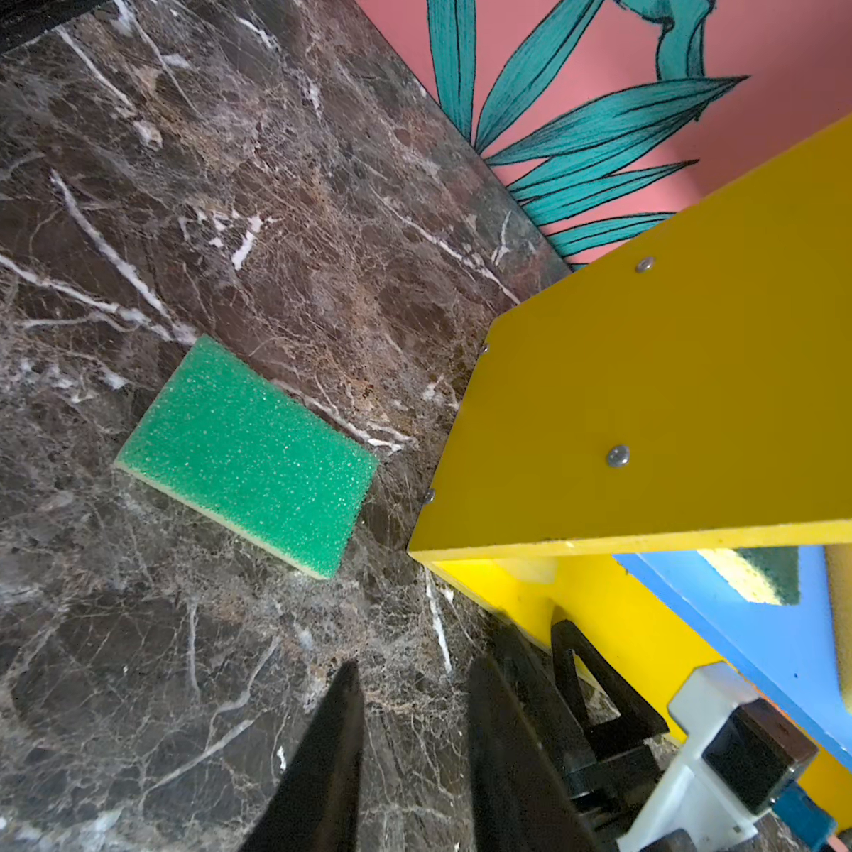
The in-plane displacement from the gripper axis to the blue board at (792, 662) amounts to 8.1 inches to the right and 5.4 inches down.
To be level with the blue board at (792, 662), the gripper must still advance 4.2 inches.
